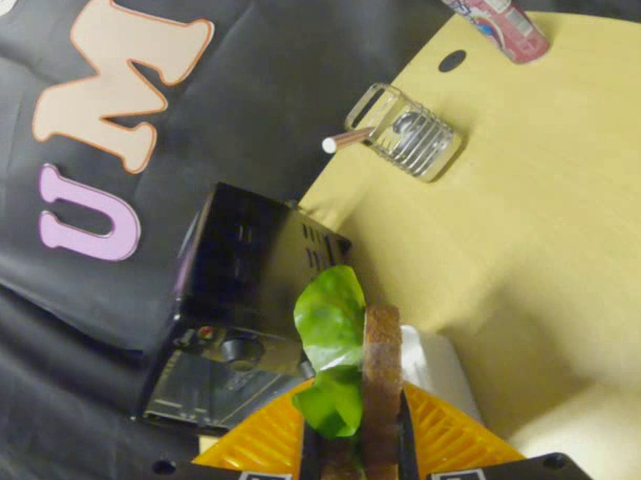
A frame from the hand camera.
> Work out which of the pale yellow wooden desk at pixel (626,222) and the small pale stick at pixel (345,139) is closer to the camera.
pale yellow wooden desk
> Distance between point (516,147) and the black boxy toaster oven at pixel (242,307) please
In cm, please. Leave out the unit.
28.7
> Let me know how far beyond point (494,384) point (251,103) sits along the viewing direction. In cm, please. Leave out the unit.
39.2
